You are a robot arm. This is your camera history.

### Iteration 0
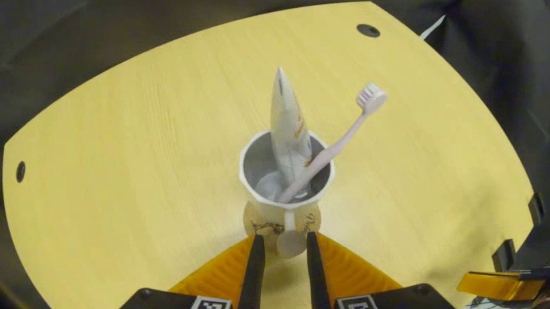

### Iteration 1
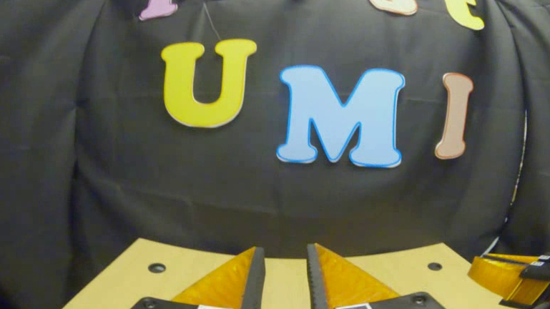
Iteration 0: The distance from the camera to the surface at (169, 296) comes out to 6.3cm.
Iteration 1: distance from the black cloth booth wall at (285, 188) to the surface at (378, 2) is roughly 72.9cm
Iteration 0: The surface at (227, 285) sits 7.9cm from the camera.
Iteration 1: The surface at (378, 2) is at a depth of 49.9cm.
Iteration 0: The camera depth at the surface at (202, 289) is 7.5cm.
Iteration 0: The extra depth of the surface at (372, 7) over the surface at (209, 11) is 6.9cm.
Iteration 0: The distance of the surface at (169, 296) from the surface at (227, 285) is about 2.5cm.
